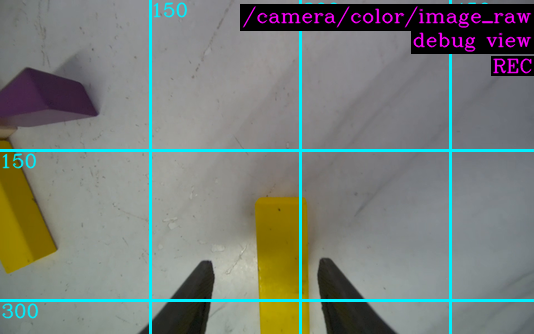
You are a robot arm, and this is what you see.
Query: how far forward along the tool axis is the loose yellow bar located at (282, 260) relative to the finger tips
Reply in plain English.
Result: I'd say 0.5 in.
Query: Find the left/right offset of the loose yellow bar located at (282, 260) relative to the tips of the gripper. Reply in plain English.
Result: I'd say 0.4 in right.
